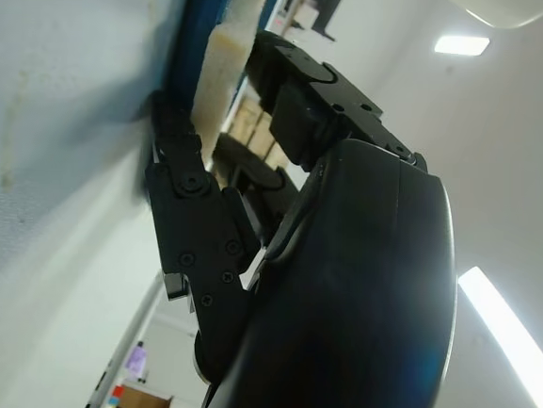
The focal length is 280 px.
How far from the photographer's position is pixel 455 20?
3436mm

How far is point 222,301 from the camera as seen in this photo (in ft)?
0.227

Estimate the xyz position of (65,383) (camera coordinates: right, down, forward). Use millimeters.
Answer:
(-176, 153, 227)

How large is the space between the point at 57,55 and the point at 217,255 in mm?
60

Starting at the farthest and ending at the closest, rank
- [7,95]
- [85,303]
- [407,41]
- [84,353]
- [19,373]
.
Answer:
[407,41]
[84,353]
[85,303]
[19,373]
[7,95]

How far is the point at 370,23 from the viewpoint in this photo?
10.406ft

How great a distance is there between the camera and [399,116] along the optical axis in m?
3.812

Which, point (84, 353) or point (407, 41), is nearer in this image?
point (84, 353)

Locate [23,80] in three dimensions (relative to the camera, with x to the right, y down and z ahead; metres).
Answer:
(-0.050, -0.025, 0.054)

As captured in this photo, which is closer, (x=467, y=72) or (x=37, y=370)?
(x=37, y=370)

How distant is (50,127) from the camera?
2.66 inches

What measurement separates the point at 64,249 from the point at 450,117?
4.411m

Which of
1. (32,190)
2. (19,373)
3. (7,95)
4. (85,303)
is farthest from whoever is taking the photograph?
(85,303)

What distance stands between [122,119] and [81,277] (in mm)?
92

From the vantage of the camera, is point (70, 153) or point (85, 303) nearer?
point (70, 153)

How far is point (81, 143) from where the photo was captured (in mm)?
84

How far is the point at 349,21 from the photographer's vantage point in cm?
311.9

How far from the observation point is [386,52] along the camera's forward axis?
3.436 metres

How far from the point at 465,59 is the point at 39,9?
184.86 inches

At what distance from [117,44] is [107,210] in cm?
8.1

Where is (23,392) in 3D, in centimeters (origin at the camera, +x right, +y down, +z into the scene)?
(-13.4, 10.2, 14.0)

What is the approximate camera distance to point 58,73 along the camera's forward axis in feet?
0.205

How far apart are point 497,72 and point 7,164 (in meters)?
4.298
